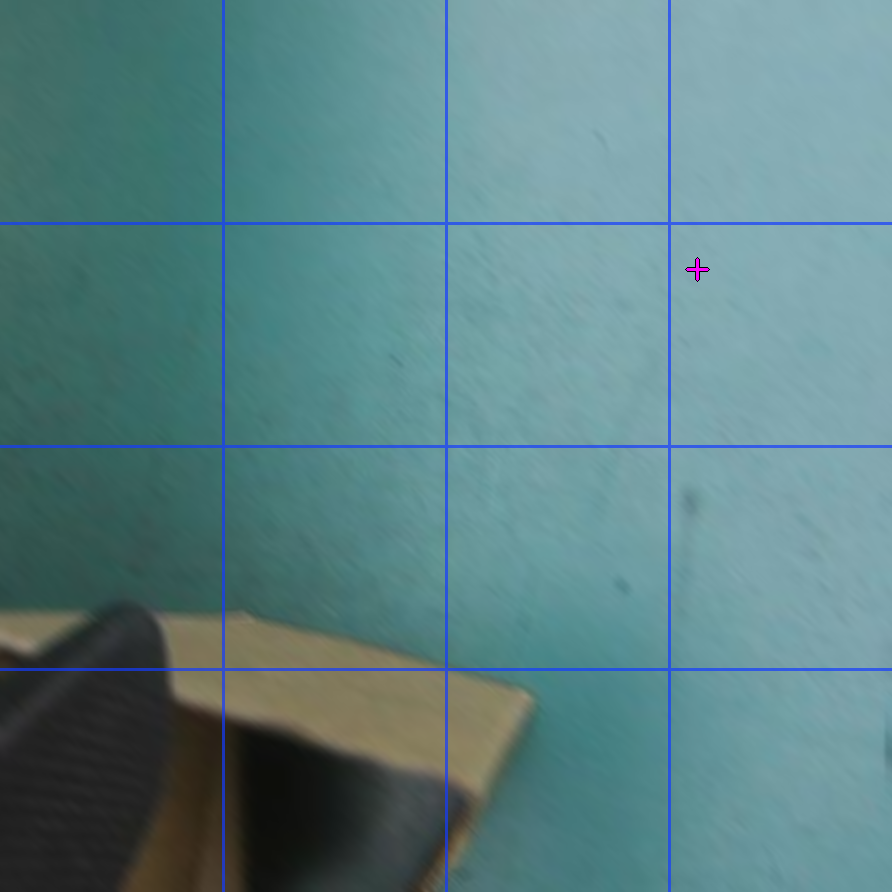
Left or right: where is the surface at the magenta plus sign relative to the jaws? Easy: right.
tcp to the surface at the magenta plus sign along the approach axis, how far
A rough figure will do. 29 cm more.
